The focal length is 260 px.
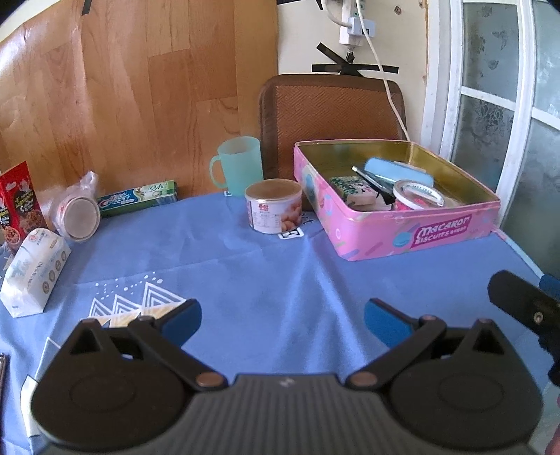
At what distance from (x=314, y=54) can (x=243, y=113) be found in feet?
0.686

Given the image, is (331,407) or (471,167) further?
(471,167)

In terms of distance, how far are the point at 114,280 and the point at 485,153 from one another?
0.798 metres

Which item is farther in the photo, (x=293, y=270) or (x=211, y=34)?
(x=211, y=34)

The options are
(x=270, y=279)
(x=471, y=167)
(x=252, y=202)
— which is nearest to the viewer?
(x=270, y=279)

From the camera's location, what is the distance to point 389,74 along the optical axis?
1.709 ft

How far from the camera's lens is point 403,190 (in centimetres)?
37.9

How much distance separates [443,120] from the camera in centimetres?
57.4

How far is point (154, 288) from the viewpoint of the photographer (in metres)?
0.297

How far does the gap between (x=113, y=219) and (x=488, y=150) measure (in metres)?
0.866

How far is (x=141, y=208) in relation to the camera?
0.479 m

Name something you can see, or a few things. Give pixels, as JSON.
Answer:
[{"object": "white soft pack", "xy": [33, 270]}]

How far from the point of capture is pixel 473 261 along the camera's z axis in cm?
31.7

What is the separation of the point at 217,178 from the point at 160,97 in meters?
0.221

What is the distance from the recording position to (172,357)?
0.066 metres

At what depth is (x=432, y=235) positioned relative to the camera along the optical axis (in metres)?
0.327

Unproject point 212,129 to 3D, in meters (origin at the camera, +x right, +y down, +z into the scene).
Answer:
(-0.160, -0.239, 0.510)

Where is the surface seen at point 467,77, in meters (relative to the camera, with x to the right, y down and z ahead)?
(0.462, -0.418, 0.448)
